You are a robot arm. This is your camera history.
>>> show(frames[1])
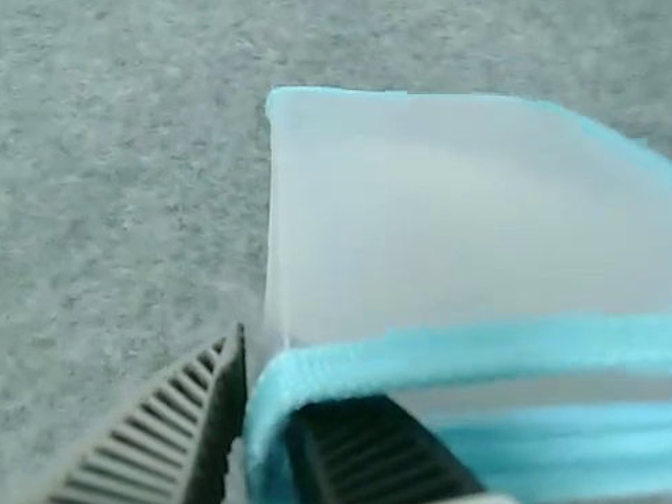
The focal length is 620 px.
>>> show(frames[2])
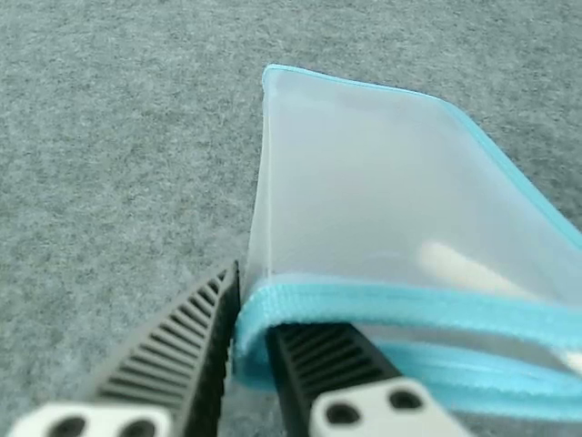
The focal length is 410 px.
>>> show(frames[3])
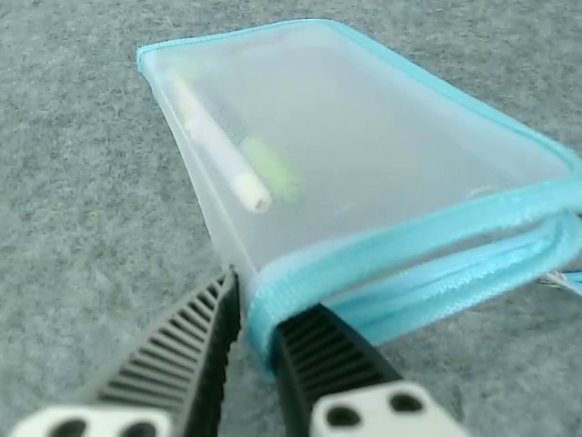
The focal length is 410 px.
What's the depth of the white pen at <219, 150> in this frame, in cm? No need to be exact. about 20 centimetres
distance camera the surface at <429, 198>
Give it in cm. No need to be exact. about 19 centimetres
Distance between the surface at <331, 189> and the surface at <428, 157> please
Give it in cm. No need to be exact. about 5 centimetres
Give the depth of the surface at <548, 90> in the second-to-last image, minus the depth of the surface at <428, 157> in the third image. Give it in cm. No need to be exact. 10 centimetres
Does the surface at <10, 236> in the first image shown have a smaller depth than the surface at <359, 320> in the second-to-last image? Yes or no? no
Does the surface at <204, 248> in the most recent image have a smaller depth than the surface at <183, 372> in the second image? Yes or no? no
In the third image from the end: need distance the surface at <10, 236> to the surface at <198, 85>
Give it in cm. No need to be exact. about 11 centimetres
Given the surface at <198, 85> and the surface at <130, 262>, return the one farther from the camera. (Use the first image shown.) the surface at <198, 85>
